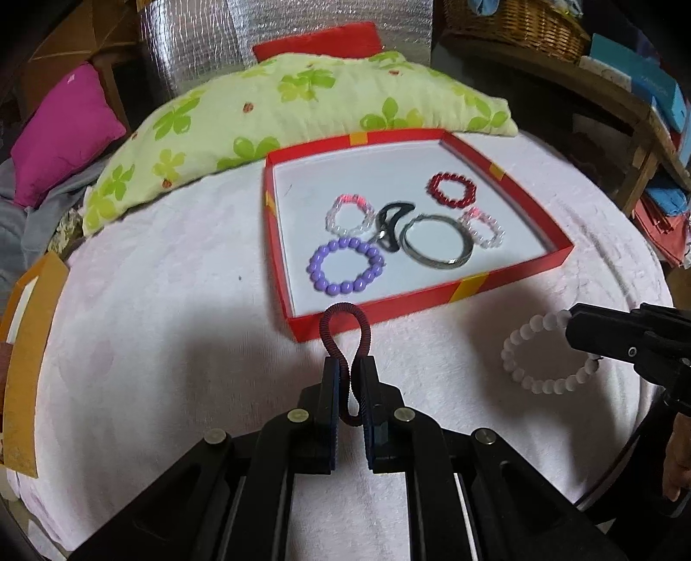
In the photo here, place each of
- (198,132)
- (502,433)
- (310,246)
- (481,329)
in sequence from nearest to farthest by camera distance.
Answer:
(502,433), (481,329), (310,246), (198,132)

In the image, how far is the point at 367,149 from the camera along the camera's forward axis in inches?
12.81

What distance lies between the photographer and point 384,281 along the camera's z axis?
197 millimetres

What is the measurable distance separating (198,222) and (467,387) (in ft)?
1.037

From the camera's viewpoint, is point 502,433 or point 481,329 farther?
point 481,329

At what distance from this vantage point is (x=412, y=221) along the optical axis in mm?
230

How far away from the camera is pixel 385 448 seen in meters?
0.069

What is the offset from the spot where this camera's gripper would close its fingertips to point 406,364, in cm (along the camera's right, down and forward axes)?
(4.0, 0.9, 3.4)

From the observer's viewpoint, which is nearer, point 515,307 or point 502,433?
point 502,433

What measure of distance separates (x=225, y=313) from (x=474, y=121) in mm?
517

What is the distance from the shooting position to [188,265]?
0.230 meters

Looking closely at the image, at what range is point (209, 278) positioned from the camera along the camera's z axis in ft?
0.716

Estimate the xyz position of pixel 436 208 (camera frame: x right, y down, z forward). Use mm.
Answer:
(91, -88, 244)

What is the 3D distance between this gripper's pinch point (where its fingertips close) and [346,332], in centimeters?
5.0

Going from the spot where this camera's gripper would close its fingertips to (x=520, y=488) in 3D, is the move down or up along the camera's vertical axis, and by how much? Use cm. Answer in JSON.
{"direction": "down", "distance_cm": 1.7}

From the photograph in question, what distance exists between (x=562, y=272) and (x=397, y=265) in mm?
174

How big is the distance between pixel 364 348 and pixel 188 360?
14.0 centimetres

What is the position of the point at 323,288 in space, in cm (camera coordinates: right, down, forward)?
(-1.6, -0.6, 19.2)

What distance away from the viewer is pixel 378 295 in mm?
190

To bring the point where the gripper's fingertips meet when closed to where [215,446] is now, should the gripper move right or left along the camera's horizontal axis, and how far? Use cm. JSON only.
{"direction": "left", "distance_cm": 3.8}

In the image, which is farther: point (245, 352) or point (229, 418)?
point (245, 352)

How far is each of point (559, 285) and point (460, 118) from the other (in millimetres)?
366

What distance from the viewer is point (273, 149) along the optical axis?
0.343 metres

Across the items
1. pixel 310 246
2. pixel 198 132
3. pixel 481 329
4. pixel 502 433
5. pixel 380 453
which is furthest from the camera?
pixel 198 132

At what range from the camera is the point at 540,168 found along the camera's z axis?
0.338 metres

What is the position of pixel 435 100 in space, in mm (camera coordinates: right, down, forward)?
(158, -340, 348)

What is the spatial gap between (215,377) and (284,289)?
8.1 centimetres
